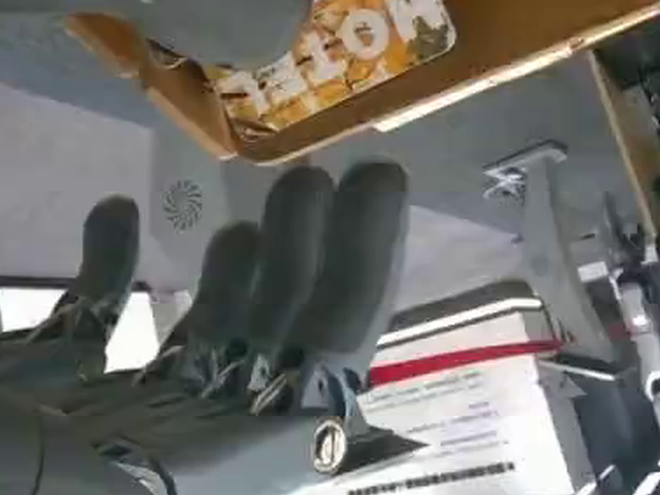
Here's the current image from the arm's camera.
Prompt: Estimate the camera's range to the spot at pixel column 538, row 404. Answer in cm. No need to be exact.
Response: 614 centimetres

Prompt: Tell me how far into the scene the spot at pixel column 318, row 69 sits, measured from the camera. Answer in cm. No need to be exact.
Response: 17 centimetres

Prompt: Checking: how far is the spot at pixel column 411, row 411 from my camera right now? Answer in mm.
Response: 6265 millimetres

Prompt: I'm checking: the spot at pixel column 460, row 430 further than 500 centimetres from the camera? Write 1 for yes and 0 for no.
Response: 1

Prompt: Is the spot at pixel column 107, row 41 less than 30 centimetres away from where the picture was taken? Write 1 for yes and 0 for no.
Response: 1

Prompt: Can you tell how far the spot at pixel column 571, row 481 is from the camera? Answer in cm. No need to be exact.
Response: 605 centimetres

